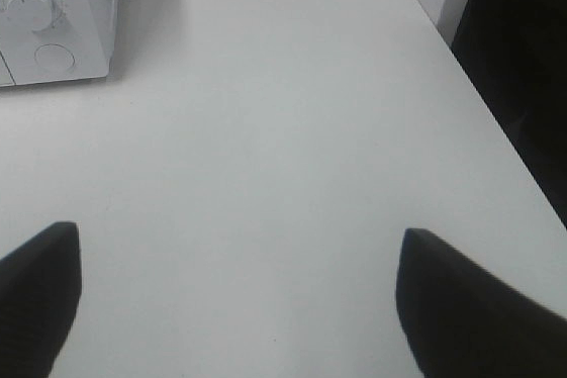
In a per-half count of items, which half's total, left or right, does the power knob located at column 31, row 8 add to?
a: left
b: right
a
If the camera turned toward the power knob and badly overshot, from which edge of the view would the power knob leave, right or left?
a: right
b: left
a
